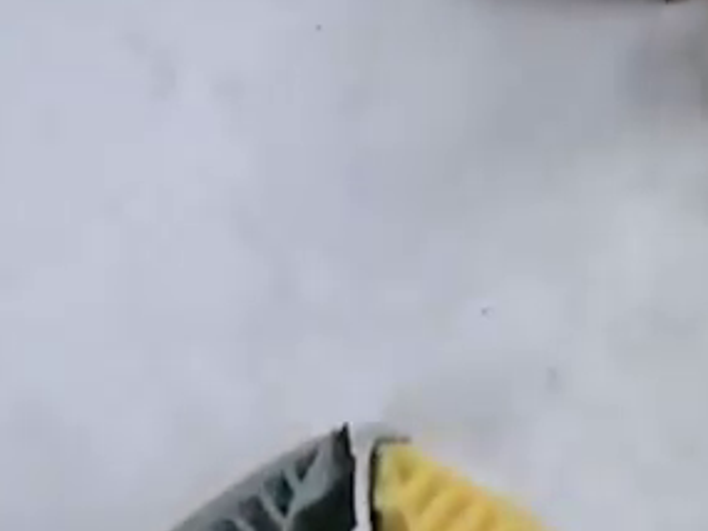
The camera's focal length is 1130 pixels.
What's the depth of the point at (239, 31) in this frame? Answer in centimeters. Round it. I'd say 22 centimeters.
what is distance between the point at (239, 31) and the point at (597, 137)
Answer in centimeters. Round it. roughly 8 centimeters
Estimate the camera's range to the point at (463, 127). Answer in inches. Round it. It's 8 inches away.
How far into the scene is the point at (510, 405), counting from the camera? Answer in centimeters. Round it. Approximately 17 centimeters.
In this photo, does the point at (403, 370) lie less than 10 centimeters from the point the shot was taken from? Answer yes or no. no
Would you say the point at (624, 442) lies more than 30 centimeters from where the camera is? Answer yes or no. no
